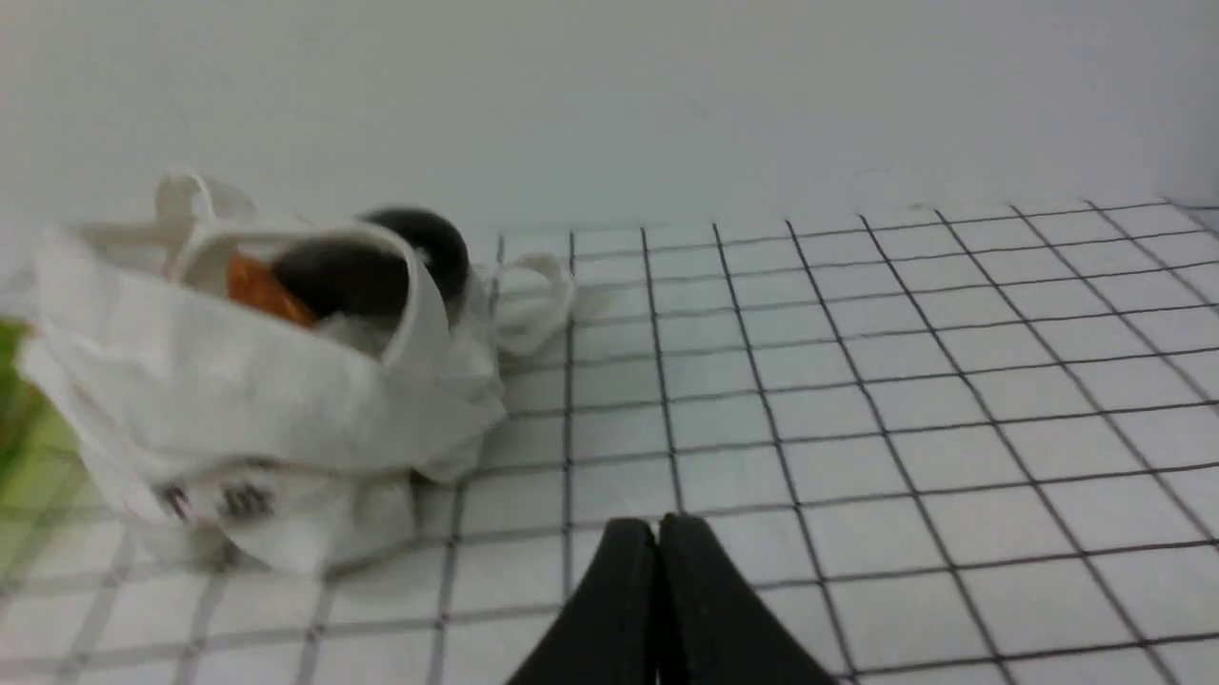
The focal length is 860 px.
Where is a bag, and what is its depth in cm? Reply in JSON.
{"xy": [260, 429], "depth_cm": 29.1}
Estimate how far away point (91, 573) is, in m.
0.356
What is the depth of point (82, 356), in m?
0.289
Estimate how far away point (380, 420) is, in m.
0.305
